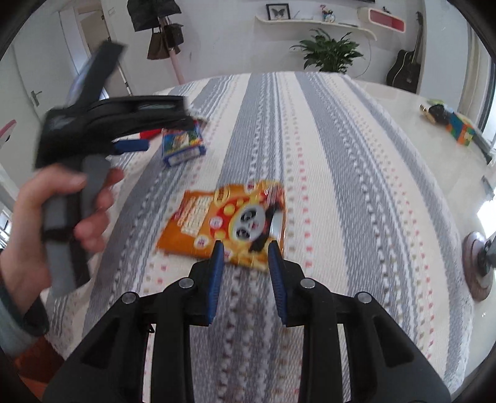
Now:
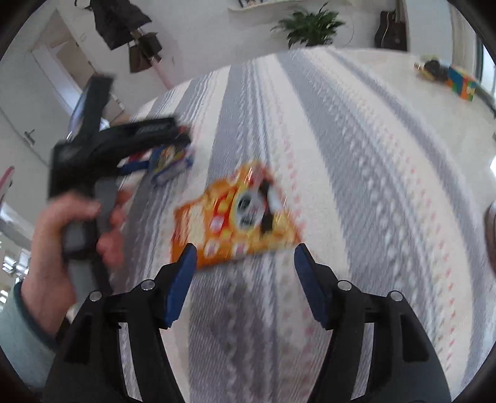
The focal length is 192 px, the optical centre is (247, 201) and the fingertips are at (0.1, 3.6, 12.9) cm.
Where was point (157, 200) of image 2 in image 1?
[167, 179]
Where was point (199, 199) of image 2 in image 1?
[211, 193]
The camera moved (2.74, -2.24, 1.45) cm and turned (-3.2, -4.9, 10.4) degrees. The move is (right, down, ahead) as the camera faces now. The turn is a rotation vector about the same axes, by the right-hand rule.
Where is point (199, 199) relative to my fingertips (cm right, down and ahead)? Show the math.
In image 1: (211, 193)
Lens distortion: small
Corrected for the turn = (211, 193) rotated by (3.2, 4.9, -10.4) degrees = (226, 188)
Shift in x = 226 - 199 = 27 px
Pixels from centre = 226 - 247 = -21 px
Depth = (focal length * move right - pixels from centre * move ahead) / shift = (192 * 2.74 - (-21) * 1.45) / 27 = (526.08 - (-30.45)) / 27 = 556.53 / 27 = 20.6 cm
Right of the camera = (x - centre x) * depth / focal length = (199 - 247) * 20.6 / 192 = -5.2 cm
Down from the camera = (y - centre y) * depth / focal length = (199 - 201) * 20.6 / 192 = -0.2 cm
Offset = (right, down, depth) - fingertips = (-5.2, -0.2, 20.6) - (0.1, 3.6, 12.9) = (-5.3, -3.8, 7.7) cm
Would closing now pinch that exact spot? no
